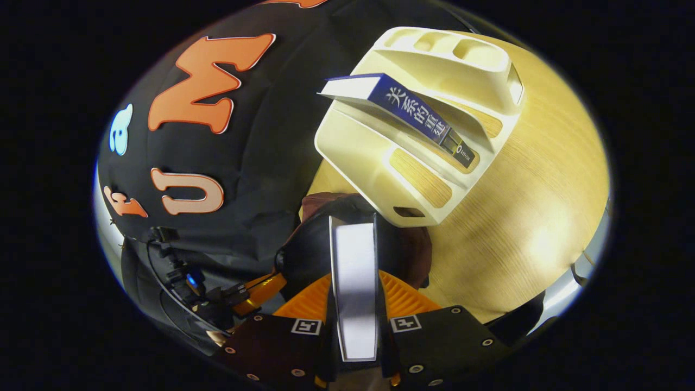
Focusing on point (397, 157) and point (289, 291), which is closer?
point (289, 291)

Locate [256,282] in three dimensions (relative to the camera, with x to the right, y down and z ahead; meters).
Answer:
(-0.143, 0.145, 0.214)

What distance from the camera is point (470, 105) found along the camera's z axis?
220mm

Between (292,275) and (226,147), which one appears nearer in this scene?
(292,275)

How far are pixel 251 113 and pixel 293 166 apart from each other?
28.3 cm

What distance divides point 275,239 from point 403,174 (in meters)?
0.69

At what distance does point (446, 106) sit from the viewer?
155 millimetres

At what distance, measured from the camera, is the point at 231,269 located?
2.213 feet

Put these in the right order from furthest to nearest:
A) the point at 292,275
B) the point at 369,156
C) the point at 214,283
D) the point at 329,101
the point at 214,283, the point at 329,101, the point at 369,156, the point at 292,275

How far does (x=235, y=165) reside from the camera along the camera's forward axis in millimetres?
467

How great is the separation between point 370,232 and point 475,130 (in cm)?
20.8

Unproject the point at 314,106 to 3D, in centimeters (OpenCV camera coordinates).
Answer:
(-10.5, -32.6, 45.5)

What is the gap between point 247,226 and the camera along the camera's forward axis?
0.68 m

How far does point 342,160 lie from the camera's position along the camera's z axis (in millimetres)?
307

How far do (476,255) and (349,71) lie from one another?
0.63 meters

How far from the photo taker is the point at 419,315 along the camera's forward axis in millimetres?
63

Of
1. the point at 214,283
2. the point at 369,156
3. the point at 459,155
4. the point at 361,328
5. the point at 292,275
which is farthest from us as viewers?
the point at 214,283

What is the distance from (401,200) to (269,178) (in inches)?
19.30

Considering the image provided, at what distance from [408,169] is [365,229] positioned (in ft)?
0.87

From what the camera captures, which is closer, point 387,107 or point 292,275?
point 387,107

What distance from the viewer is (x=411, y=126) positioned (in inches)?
5.51

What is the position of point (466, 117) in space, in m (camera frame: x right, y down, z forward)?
(0.138, -0.109, 0.146)

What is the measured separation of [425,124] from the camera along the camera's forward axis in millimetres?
142
